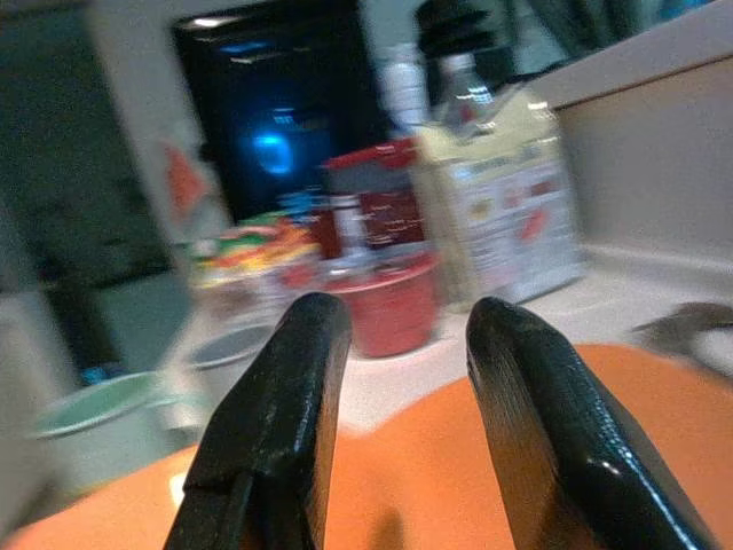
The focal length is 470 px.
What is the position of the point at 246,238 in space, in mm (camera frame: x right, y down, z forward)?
(-165, -50, 618)

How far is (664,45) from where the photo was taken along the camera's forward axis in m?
0.36

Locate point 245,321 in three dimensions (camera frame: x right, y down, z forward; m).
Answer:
(-0.144, 0.052, 0.533)

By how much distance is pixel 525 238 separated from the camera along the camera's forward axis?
506 millimetres

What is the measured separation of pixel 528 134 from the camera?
0.51 m

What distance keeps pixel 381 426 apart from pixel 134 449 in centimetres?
17.5

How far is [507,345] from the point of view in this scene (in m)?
0.08

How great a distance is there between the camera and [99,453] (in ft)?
1.03

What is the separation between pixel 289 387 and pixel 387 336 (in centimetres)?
41.1

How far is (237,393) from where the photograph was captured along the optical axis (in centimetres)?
6.7

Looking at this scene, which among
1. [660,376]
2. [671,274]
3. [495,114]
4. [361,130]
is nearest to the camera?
[660,376]

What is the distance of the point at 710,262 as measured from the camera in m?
0.41

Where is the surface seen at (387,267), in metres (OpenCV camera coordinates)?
(0.019, -0.010, 0.532)

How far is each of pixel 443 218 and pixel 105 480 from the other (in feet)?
1.27

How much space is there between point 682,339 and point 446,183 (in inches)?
9.99

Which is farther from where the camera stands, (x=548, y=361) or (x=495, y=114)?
(x=495, y=114)

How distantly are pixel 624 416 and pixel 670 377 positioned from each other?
0.950ft

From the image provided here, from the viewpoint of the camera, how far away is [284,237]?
58.2cm

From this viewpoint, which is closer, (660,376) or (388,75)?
(660,376)

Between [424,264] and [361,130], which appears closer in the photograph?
[424,264]

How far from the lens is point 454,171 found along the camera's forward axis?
0.48 metres

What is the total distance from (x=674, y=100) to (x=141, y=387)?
1.641 feet

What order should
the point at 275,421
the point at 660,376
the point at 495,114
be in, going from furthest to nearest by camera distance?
the point at 495,114, the point at 660,376, the point at 275,421
